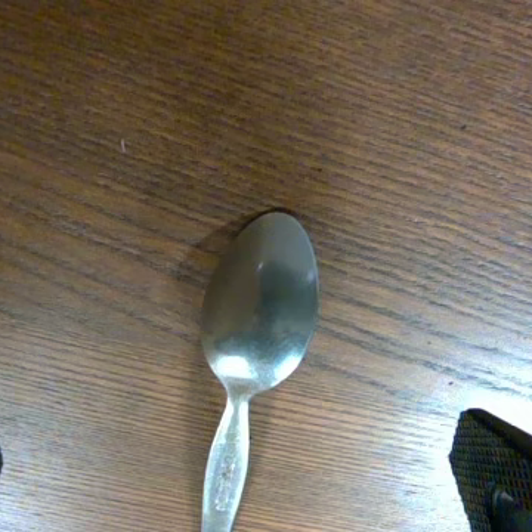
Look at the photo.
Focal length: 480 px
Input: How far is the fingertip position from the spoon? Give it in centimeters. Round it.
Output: 3 centimeters
